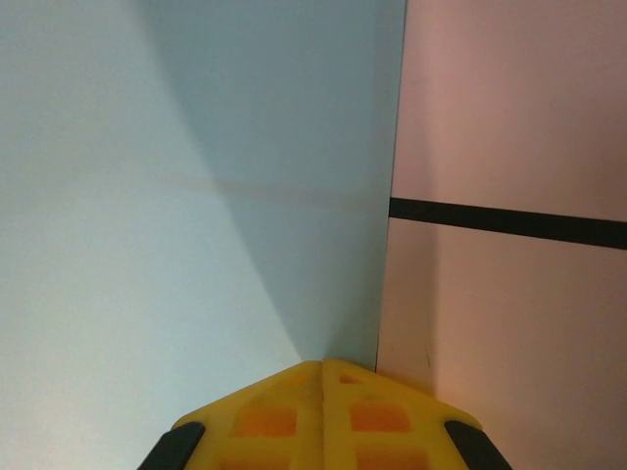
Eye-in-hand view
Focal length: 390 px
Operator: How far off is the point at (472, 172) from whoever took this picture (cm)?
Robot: 6.6 centimetres
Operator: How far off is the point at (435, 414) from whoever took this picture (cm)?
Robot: 6.5 centimetres
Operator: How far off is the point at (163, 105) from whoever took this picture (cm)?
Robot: 11.1 centimetres
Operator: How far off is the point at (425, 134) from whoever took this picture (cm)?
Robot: 7.0 centimetres
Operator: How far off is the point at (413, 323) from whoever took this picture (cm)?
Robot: 7.8 centimetres
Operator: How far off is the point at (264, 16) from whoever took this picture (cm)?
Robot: 8.6 centimetres
